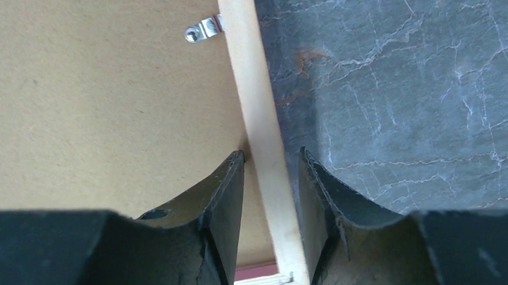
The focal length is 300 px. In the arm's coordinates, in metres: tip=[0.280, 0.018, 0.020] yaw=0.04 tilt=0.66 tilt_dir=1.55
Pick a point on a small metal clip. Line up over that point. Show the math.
Small metal clip: pixel (209, 27)
Going straight down, the gripper lands at: (271, 153)
Error right in the picture ≈ -0.029 m
Error up in the picture ≈ 0.062 m
Picture right, in the arm's axes = (cos(yaw), sin(yaw)) = (cos(0.04), sin(0.04)) = (0.999, 0.040)
Picture up, in the arm's axes = (-sin(yaw), cos(yaw)) = (-0.040, 0.999)
Move = error right * picture right + error up * picture up = -0.029 * (0.999, 0.040) + 0.062 * (-0.040, 0.999) = (-0.031, 0.061) m
Target = tip + move = (0.280, 0.018) + (-0.031, 0.061) = (0.249, 0.079) m
Length of the move = sqrt((-0.031)^2 + 0.061^2) = 0.068 m
Already lined up (within 0.02 m)? 0.068 >= 0.02, so no
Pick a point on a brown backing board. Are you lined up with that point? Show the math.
Brown backing board: pixel (111, 121)
Going straight down, the gripper lands at: (271, 153)
Error right in the picture ≈ -0.080 m
Error up in the picture ≈ 0.016 m
Picture right, in the arm's axes = (cos(yaw), sin(yaw)) = (cos(0.04), sin(0.04)) = (0.999, 0.040)
Picture up, in the arm's axes = (-sin(yaw), cos(yaw)) = (-0.040, 0.999)
Move = error right * picture right + error up * picture up = -0.080 * (0.999, 0.040) + 0.016 * (-0.040, 0.999) = (-0.081, 0.013) m
Target = tip + move = (0.280, 0.018) + (-0.081, 0.013) = (0.199, 0.031) m
Length of the move = sqrt((-0.081)^2 + 0.013^2) = 0.082 m
Lined up (within 0.02 m)? 0.082 >= 0.02, so no
